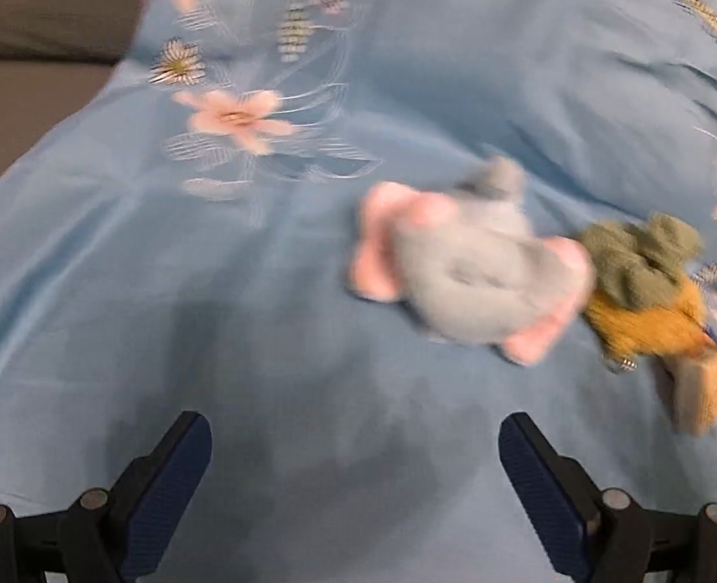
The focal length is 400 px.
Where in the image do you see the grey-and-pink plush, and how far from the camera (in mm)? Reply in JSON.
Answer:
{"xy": [471, 273], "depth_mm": 172}

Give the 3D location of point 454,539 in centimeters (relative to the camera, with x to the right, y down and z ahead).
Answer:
(4.1, 10.5, 14.1)

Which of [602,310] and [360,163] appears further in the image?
[360,163]

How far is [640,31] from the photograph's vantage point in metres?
0.222

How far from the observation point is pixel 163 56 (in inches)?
11.70

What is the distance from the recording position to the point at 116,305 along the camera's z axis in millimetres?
173

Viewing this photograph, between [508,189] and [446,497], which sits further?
[508,189]

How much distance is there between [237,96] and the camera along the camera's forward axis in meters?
0.334

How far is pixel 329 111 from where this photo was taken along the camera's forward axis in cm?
34.0

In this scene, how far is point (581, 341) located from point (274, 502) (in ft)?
0.679

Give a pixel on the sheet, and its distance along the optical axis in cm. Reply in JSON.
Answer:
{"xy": [292, 288], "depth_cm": 20.3}

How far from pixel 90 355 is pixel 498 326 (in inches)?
7.60

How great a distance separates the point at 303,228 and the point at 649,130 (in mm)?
313

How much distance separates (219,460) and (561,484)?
124mm

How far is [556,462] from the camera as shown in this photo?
8.2 centimetres

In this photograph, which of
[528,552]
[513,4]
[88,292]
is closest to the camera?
[528,552]

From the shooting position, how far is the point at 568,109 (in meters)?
0.280

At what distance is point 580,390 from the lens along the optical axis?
20.4 centimetres

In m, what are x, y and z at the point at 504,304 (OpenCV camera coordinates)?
(0.066, 0.005, 0.172)
